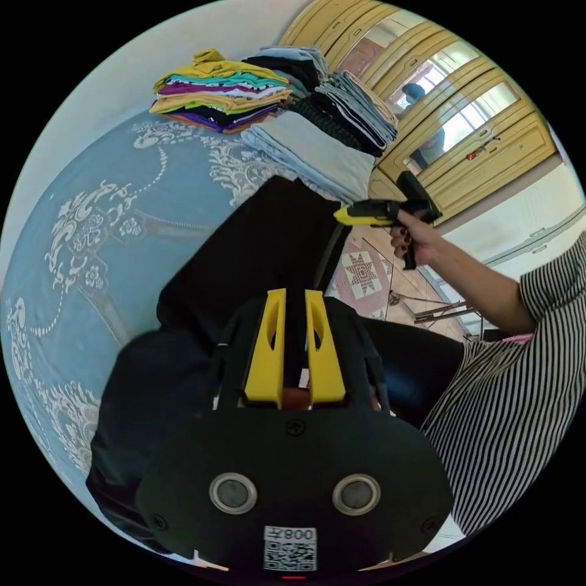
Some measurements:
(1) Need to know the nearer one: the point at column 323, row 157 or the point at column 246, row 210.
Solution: the point at column 246, row 210
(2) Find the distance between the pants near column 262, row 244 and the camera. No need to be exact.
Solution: 29cm
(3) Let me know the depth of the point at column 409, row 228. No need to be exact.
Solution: 24cm
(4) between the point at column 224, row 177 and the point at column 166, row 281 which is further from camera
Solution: the point at column 224, row 177
